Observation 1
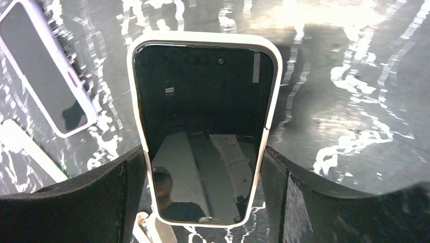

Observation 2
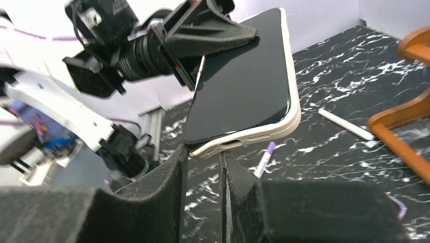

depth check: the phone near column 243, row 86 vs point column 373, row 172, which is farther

Point column 373, row 172 is the farther one.

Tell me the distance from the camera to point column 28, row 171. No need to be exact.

Approximately 829 mm.

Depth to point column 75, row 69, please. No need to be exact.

306 mm.

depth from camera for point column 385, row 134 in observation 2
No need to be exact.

Estimated at 369 mm.

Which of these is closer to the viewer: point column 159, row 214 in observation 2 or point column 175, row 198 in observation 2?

Point column 159, row 214 in observation 2, I think.

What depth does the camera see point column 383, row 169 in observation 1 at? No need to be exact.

Looks like 179 mm.

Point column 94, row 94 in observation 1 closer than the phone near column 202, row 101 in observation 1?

No

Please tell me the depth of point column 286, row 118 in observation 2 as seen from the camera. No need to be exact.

It's roughly 107 mm from the lens.

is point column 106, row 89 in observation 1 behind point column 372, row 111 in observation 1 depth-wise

Yes

